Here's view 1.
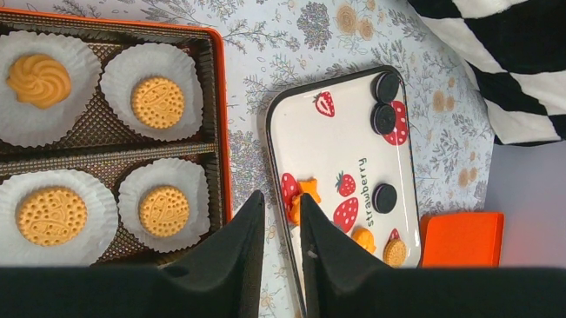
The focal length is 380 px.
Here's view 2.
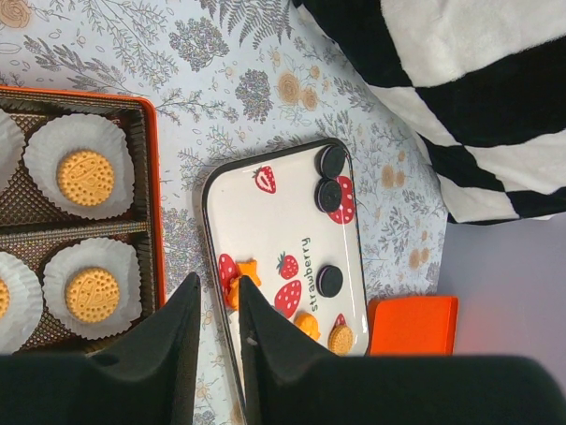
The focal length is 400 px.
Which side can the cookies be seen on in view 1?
left
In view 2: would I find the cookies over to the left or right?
left
